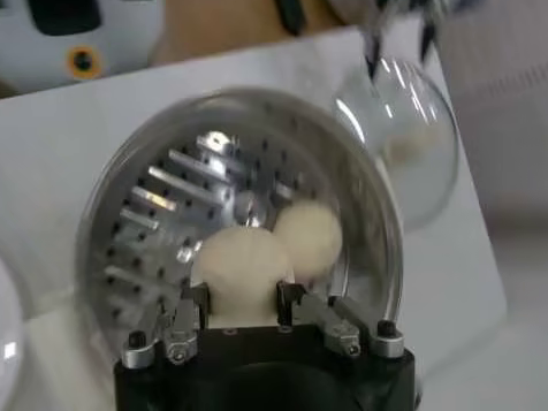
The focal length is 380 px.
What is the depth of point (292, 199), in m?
0.405
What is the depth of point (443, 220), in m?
0.685
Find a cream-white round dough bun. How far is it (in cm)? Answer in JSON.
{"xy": [306, 230], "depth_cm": 36.9}
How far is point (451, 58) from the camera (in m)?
0.973
